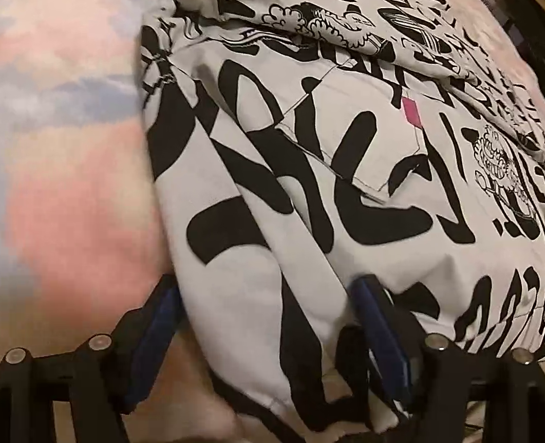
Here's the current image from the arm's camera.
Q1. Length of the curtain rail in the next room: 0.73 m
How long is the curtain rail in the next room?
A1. 0.73 m

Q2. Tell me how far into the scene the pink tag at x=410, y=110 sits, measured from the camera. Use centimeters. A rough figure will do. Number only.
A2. 21

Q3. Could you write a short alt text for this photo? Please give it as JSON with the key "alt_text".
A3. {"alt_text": "A white garment with bold black print lying on a pastel surface, with dark gripper fingers at the bottom edge."}

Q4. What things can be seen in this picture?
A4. There is a black-and-white patterned garment with a pocket and a small pink tag, a pastel-coloured surface under it, and the dark fingers of a gripper.

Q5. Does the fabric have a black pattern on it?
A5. Yes, the white fabric is covered in a bold black pattern.

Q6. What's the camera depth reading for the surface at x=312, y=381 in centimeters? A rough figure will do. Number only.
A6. 11

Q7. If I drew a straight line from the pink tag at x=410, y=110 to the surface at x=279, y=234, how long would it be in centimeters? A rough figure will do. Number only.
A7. 16

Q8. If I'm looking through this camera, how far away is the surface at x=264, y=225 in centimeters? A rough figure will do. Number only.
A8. 11

